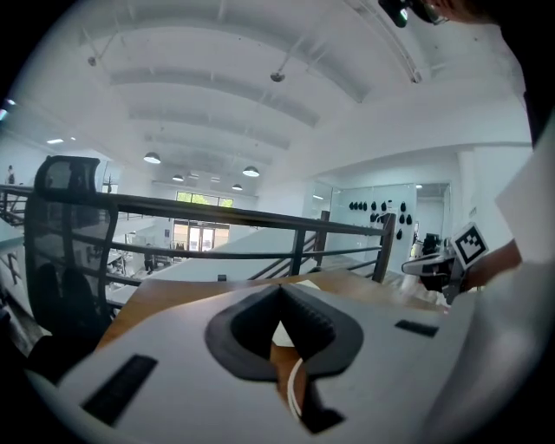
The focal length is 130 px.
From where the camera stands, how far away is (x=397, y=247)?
2943mm

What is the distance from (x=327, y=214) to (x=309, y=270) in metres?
1.356

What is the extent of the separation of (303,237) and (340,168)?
8.448 ft

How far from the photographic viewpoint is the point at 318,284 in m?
0.526

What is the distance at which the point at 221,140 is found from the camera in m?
4.283

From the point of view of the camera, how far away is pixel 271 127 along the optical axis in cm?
367.6

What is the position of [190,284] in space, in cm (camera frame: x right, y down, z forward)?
(-30.3, 21.9, 36.6)

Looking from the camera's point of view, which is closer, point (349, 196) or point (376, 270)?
point (376, 270)

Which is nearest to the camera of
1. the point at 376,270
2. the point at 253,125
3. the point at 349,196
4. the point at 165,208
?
the point at 165,208

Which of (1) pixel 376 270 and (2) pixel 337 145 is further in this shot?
(2) pixel 337 145

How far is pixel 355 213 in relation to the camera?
4281 millimetres

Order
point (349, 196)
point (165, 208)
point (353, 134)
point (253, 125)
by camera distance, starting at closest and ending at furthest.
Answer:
point (165, 208), point (353, 134), point (253, 125), point (349, 196)

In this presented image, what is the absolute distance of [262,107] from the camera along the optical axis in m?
2.896

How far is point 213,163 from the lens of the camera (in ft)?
17.724

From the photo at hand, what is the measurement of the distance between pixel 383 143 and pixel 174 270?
4057 mm

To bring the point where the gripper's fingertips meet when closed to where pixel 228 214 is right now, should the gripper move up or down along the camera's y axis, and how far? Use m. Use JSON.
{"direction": "up", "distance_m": 0.079}

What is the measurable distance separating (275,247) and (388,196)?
3754mm

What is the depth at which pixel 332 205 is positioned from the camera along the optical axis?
473.1 cm

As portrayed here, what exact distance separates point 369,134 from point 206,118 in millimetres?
4566

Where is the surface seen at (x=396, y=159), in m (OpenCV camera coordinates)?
(2.078, -1.079, 1.757)

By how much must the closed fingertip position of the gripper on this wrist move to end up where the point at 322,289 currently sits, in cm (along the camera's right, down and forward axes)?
(16.2, 22.8, 37.4)

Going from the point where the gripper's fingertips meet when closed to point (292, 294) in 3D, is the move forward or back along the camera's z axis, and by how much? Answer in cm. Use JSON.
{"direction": "back", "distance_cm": 2.2}

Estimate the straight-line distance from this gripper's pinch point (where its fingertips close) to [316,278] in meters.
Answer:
0.544

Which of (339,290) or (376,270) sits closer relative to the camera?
(339,290)

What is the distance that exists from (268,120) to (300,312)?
4.519 m

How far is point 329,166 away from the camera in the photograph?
2.864 metres

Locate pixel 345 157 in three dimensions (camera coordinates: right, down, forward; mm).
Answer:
(1388, -1340, 2466)
